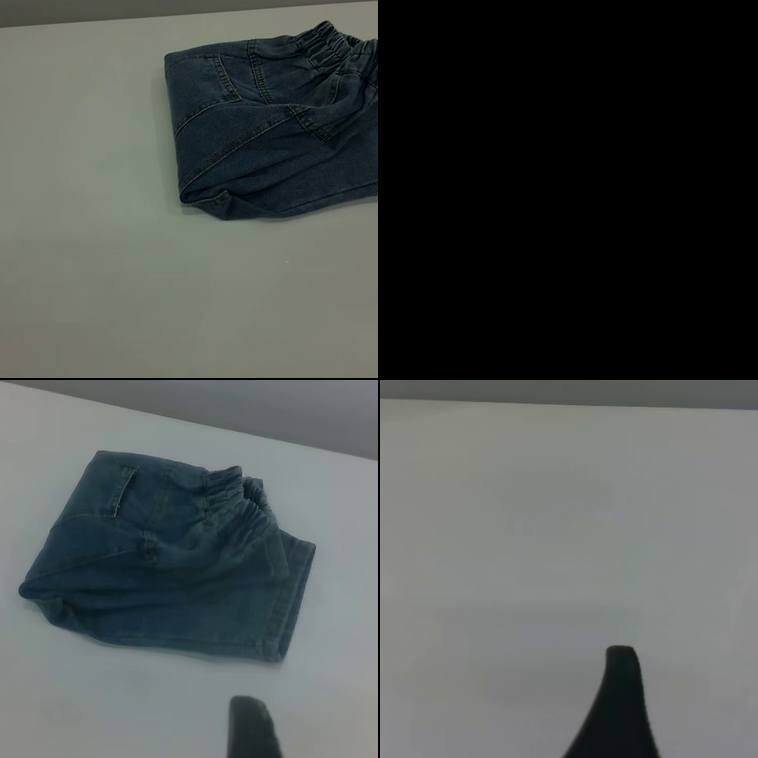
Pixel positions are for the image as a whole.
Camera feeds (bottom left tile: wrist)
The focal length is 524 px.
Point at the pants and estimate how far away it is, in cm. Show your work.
Location: (168, 579)
Edges: (47, 539), (309, 572)
Span in the image = sqrt((309 - 47)^2 + (572 - 539)^2) = 264 px
Physical span: about 28.7 cm
Depth = focal length * physical span / span in the image = 524 * 28.7 / 264 = 57.0 cm
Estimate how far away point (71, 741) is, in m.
0.464
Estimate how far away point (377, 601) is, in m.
0.567
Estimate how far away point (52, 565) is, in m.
0.534
